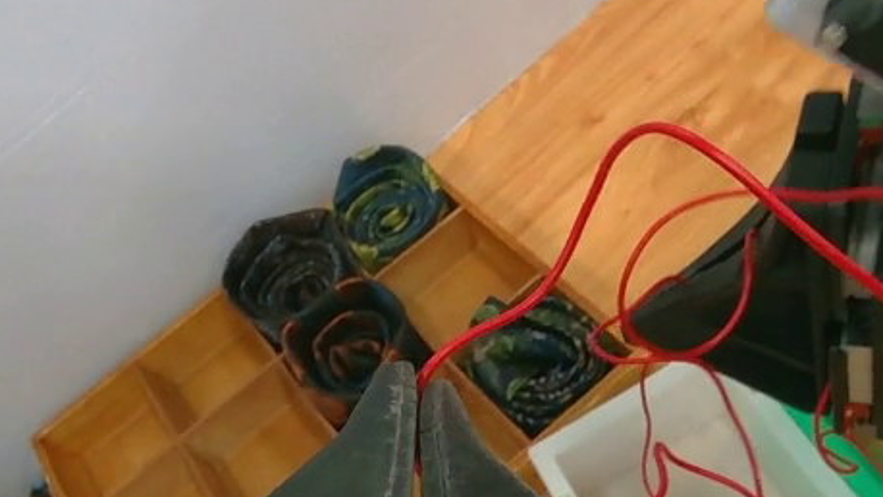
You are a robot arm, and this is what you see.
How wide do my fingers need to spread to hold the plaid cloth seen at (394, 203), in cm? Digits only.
7.7
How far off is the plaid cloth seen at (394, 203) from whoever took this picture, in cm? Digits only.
61.4
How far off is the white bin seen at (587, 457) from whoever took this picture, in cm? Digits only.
45.6
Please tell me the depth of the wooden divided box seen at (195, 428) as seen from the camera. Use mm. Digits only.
552
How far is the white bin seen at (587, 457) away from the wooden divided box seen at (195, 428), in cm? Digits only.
25.9
